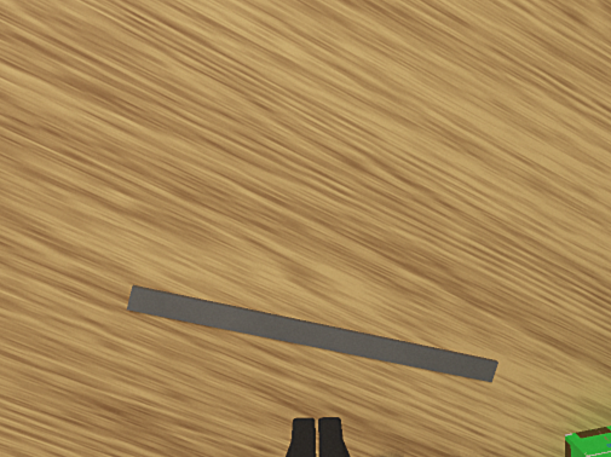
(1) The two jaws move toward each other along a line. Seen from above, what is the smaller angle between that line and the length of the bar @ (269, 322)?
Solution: 17°.
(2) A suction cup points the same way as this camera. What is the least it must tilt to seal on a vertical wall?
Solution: 74°.
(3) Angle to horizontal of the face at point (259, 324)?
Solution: 0°.
